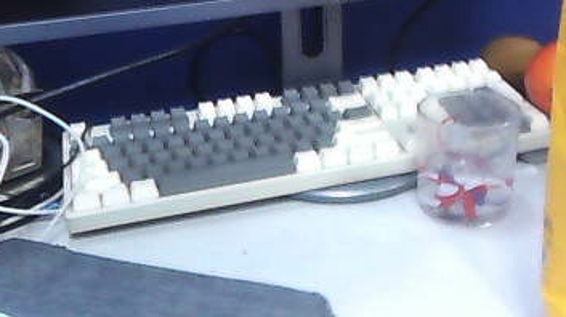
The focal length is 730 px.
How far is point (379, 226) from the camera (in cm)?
58.5
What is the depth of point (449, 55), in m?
0.81
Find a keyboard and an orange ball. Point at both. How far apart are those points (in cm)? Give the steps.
Keyboard: at (161, 164), depth ~ 63.4 cm
Orange ball: at (541, 68), depth ~ 68.0 cm
Difference across the image ~ 36.0 cm
Depth difference = 68.0 - 63.4 = 4.6 cm
Straight-line distance = sqrt(difference across the image**2 + depth difference**2) = sqrt(36.0**2 + 4.6**2) = 36.3 cm
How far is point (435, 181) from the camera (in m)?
0.57
